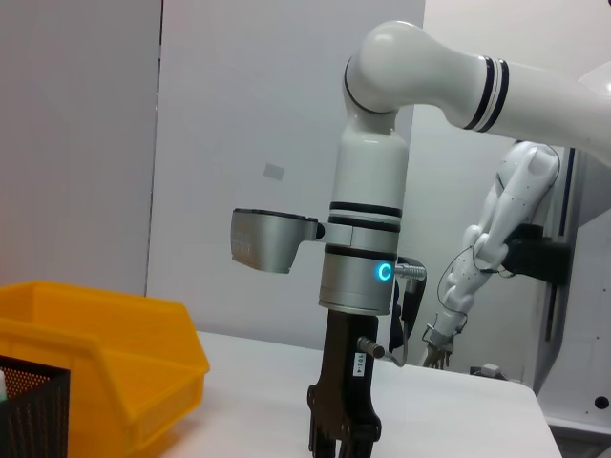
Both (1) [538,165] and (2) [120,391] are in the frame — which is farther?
(1) [538,165]

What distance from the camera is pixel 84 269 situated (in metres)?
0.775

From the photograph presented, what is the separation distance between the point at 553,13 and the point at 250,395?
7.113 ft

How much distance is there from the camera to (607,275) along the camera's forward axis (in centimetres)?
184.2

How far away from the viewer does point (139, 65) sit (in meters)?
0.859

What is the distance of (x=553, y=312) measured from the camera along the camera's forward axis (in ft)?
6.401

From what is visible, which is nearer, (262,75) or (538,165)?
(262,75)

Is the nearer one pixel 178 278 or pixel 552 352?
pixel 178 278

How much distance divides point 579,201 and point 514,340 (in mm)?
724

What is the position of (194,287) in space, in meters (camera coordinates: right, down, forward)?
(-0.166, 0.089, 0.923)

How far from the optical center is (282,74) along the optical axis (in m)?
0.875

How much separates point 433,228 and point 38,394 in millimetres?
2179

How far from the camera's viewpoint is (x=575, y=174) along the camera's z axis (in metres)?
1.899

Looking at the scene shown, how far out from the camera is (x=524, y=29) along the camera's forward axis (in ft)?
7.532

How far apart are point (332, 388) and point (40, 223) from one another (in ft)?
1.332

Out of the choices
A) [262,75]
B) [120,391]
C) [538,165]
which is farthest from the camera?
[538,165]

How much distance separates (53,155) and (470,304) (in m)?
1.524

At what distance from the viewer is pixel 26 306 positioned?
61.9 centimetres

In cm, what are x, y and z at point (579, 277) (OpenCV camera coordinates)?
(89.3, 14.5, 186.8)

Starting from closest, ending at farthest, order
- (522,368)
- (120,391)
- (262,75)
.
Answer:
(120,391) < (262,75) < (522,368)

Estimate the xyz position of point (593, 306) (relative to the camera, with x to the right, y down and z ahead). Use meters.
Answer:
(0.932, 0.238, 1.861)

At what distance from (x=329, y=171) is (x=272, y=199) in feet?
0.322

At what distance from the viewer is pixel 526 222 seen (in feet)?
6.259
